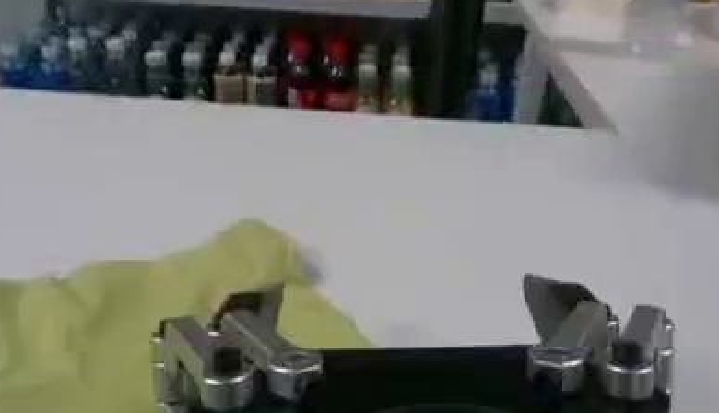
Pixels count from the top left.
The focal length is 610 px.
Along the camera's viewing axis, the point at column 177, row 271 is 33.1 centimetres out.
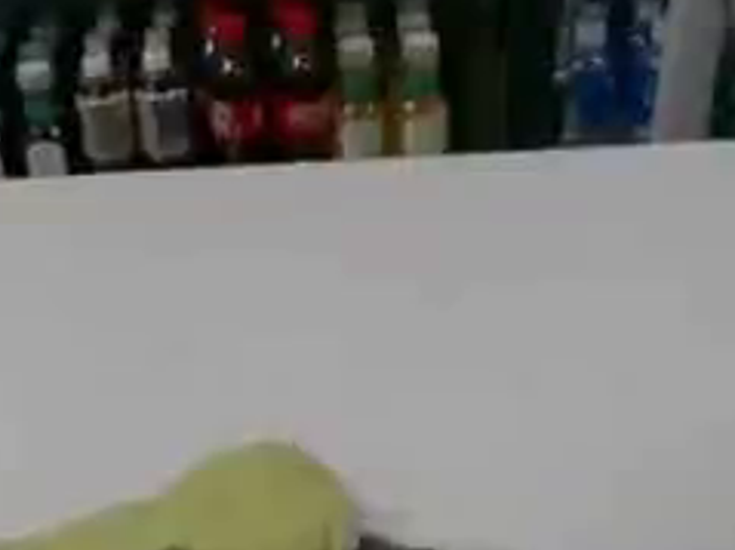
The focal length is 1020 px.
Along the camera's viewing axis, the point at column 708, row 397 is 29.3 centimetres out.
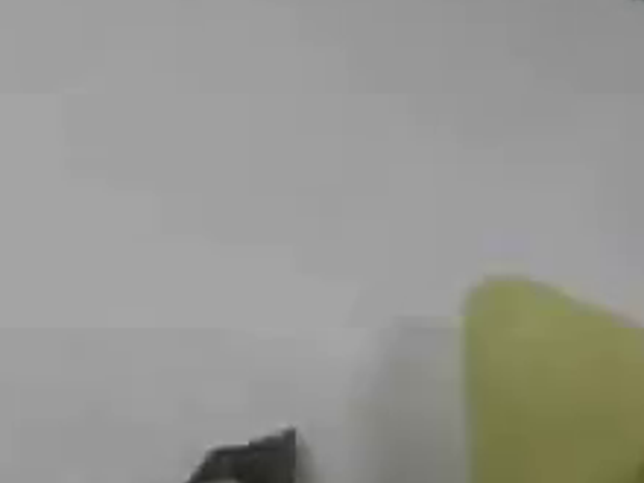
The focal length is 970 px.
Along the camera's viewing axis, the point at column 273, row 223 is 30.0 centimetres out.
